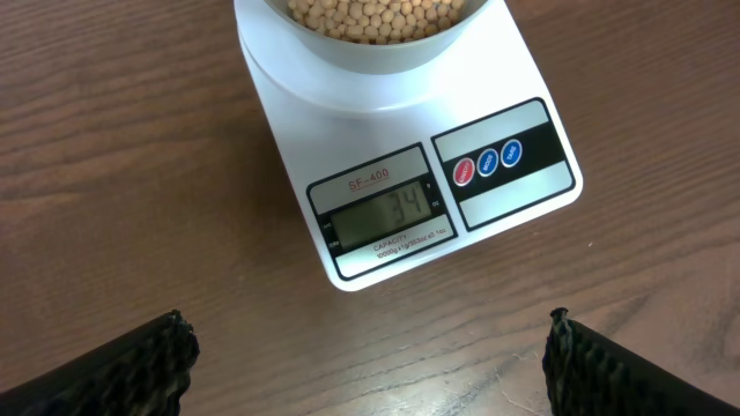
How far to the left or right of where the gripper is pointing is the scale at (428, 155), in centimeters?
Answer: 3.1 right
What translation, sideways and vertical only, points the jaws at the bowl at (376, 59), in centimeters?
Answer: 0.2 right, then 5.8 up
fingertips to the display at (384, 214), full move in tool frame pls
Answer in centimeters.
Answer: 0.7 right, then 2.0 down, then 11.1 forward
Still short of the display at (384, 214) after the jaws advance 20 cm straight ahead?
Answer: No
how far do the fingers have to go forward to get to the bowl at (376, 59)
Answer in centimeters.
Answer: 11.3
